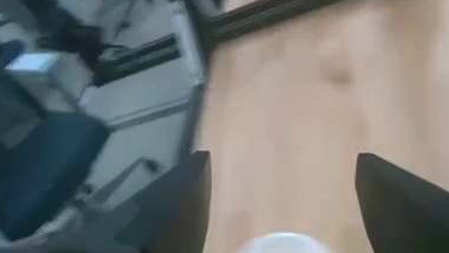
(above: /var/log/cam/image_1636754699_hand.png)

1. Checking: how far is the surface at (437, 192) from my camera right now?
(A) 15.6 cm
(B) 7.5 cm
(B) 7.5 cm
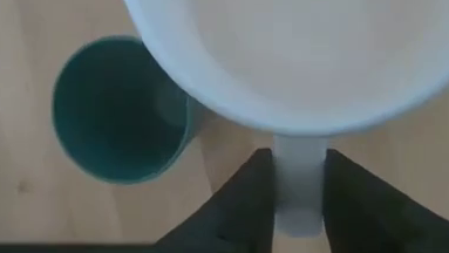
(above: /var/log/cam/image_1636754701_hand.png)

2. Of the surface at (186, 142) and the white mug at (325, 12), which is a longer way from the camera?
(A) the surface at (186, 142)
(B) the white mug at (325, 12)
(A) the surface at (186, 142)
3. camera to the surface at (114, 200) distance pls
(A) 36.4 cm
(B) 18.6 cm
(A) 36.4 cm
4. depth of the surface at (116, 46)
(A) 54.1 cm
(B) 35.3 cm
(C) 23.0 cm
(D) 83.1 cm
(C) 23.0 cm
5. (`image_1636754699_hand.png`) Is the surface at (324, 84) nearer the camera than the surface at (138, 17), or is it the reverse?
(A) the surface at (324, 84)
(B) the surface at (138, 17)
(A) the surface at (324, 84)
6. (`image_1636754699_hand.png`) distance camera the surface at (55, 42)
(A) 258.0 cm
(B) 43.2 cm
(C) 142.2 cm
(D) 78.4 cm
(D) 78.4 cm
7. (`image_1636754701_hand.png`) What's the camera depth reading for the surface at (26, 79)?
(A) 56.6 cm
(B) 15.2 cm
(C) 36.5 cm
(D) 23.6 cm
(C) 36.5 cm
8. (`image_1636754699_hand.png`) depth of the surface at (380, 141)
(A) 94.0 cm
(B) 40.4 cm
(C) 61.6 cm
(B) 40.4 cm
